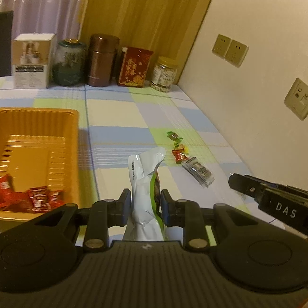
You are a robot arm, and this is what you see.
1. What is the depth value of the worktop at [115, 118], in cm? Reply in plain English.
The range from the camera to the worktop at [115, 118] is 50.8 centimeters.
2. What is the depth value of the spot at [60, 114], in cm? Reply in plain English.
The range from the camera to the spot at [60, 114] is 36.0 centimeters.
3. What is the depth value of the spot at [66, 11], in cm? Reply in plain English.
The range from the camera to the spot at [66, 11] is 91.8 centimeters.
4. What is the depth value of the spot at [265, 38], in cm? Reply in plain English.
The range from the camera to the spot at [265, 38] is 39.8 centimeters.
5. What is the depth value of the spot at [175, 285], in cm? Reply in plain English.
The range from the camera to the spot at [175, 285] is 4.2 centimeters.
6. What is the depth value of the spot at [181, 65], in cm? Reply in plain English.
The range from the camera to the spot at [181, 65] is 78.9 centimeters.
